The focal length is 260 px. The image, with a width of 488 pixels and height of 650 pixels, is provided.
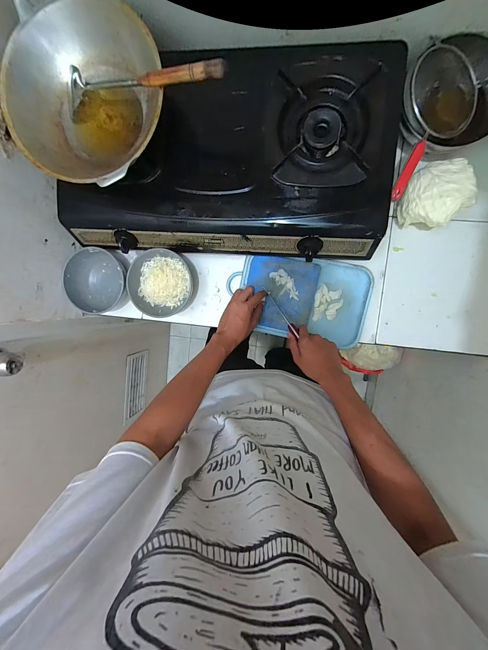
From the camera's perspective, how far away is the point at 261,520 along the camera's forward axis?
0.800ft

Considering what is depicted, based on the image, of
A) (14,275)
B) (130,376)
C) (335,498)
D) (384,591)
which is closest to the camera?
(384,591)

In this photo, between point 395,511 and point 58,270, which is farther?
point 58,270

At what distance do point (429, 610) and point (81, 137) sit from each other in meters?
0.825

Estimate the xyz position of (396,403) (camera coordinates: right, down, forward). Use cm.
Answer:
(63.6, 32.7, 108.4)

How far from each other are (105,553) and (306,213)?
0.569 m

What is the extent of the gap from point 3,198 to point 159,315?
36.1 cm

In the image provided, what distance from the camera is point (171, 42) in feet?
1.726

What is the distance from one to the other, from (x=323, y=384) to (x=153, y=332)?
3.403 ft

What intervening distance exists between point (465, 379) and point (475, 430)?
0.134m

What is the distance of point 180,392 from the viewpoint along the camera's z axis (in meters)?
0.426

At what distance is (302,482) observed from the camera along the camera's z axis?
298 millimetres

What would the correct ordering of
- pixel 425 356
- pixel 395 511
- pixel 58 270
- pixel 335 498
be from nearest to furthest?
pixel 335 498 < pixel 395 511 < pixel 58 270 < pixel 425 356

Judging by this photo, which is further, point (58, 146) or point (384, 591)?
point (58, 146)

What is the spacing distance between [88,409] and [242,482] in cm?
90.6

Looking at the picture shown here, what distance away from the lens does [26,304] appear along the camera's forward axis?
0.555 metres

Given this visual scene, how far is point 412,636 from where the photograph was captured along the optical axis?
17.3 cm

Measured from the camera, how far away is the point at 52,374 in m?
0.772

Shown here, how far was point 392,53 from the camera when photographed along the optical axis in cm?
46.6

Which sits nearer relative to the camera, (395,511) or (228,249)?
(395,511)

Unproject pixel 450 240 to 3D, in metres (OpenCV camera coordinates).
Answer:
(0.468, -0.192, 0.589)

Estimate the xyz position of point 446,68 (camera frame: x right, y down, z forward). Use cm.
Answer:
(40.8, -51.8, 52.3)

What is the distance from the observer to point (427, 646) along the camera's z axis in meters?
0.170
